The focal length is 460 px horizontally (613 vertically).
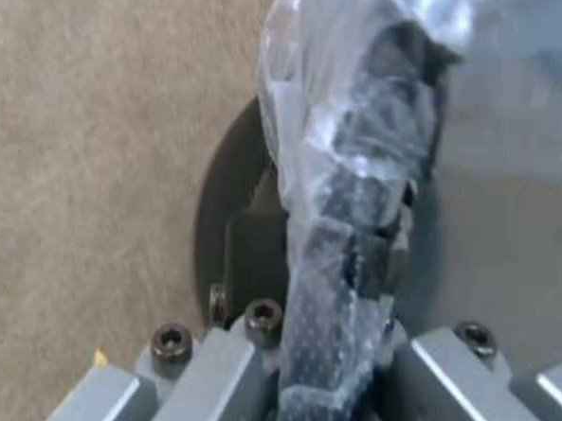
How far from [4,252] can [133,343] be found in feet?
0.391

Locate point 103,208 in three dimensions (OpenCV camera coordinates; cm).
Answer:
(-14.2, -0.1, 35.9)

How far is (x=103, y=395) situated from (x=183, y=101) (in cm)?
31.5

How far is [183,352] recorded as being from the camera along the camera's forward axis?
96mm

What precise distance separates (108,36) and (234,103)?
11.8cm

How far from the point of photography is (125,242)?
35.6cm

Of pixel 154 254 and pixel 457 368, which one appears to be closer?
pixel 457 368

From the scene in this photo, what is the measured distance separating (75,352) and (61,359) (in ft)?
0.038

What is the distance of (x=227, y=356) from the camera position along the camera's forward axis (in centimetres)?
8.7

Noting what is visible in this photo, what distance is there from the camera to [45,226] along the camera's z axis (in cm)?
35.4

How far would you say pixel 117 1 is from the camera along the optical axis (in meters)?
0.388

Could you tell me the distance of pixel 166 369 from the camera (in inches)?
3.68

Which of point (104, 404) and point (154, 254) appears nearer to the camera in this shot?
point (104, 404)

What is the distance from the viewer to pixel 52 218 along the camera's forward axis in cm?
35.5

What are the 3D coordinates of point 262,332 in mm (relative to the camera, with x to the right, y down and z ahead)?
(-4, 20, 100)

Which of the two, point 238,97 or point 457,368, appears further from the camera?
point 238,97

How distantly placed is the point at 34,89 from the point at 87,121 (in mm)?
52

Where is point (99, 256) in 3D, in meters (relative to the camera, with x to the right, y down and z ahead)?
(-0.144, 0.028, 0.353)

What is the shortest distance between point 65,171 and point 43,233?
41mm

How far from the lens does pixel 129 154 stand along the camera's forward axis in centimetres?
36.7

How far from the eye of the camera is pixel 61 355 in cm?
34.0
